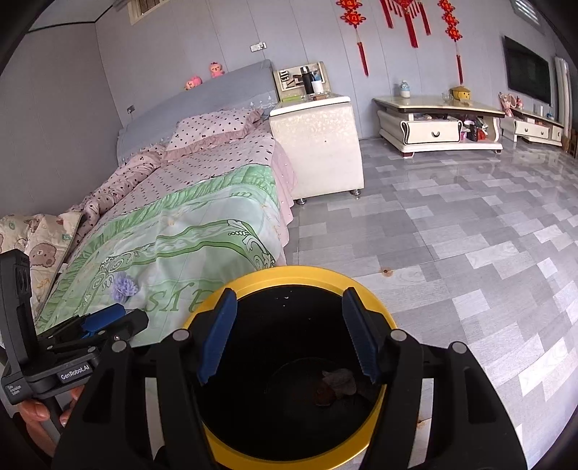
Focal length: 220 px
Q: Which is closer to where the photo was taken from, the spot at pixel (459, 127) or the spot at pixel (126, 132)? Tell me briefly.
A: The spot at pixel (459, 127) is closer to the camera.
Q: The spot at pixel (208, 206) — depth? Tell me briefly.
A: About 0.60 meters from the camera.
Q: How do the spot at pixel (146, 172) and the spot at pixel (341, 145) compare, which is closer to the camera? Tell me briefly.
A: The spot at pixel (341, 145), it seems.
